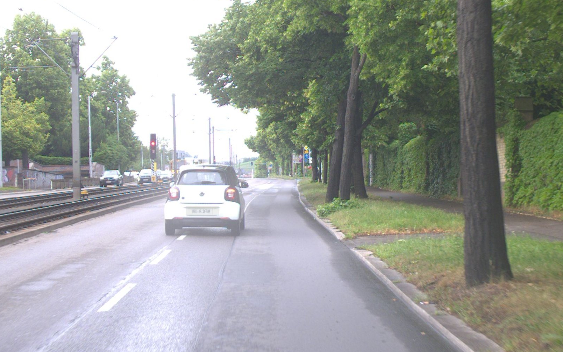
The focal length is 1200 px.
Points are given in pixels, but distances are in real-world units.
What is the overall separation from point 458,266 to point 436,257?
1923 millimetres

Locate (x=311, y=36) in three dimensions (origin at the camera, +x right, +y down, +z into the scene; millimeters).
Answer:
(975, -4589, 39731)

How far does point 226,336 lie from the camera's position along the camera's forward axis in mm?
10621

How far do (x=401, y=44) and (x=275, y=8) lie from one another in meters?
8.90

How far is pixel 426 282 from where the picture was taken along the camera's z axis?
14.4m

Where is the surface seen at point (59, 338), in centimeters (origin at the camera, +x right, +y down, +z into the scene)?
(-200, 145, 1075)

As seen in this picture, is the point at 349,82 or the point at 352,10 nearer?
the point at 352,10

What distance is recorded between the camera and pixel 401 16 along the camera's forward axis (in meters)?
31.1

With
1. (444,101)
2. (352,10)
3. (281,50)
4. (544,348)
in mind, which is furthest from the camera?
(444,101)

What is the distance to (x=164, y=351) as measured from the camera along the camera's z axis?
32.1ft

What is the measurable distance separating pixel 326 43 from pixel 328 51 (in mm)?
3474

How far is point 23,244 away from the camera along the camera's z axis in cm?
2202

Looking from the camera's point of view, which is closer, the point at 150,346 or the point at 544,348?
the point at 544,348

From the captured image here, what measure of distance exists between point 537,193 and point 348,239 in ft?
31.1

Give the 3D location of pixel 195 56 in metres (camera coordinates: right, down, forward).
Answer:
(-3.20, -4.43, 44.67)

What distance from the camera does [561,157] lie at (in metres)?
29.8

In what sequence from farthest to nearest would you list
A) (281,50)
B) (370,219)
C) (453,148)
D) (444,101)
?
(453,148), (444,101), (281,50), (370,219)

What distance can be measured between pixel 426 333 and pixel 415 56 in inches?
789

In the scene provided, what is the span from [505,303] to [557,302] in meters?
0.70

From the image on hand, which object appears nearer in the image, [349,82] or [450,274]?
[450,274]

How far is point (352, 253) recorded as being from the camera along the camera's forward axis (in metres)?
20.3

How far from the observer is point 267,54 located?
4076cm

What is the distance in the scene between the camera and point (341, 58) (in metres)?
38.5
